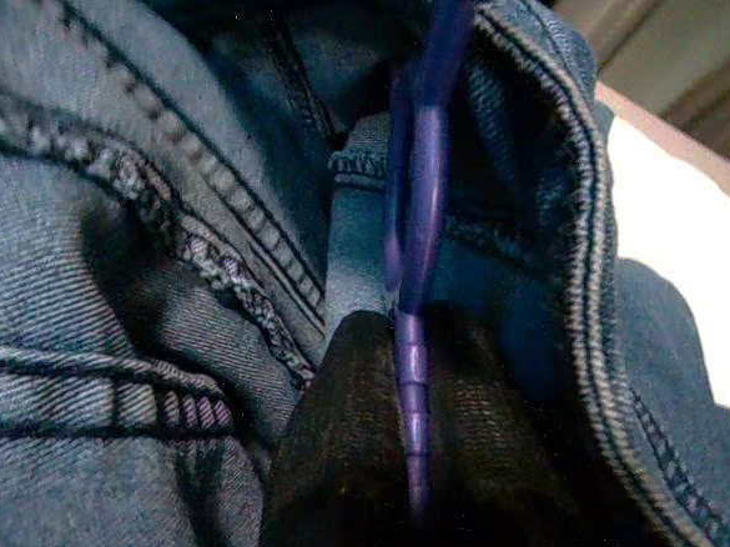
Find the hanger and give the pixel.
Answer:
(419, 230)

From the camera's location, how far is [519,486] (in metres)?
0.056

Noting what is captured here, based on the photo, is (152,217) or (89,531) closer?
(89,531)

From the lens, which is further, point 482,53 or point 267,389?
point 267,389

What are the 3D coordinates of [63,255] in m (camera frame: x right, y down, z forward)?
(-0.042, -0.003, 0.069)

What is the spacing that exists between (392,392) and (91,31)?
8.9 cm

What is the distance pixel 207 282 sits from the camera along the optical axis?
10.4cm

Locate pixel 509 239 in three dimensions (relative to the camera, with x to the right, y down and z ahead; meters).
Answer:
(0.025, -0.006, 0.086)

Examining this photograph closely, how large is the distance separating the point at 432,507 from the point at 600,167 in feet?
0.151

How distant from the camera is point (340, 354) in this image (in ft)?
0.238

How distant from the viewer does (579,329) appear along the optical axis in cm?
6.3

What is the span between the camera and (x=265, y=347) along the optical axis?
112 millimetres

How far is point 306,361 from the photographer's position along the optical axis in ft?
0.392

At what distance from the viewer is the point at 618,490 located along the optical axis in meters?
0.062

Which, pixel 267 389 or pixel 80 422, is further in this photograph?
pixel 267 389

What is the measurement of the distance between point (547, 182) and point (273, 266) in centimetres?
7.5

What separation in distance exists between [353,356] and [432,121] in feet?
0.114

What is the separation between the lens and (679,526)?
61 mm
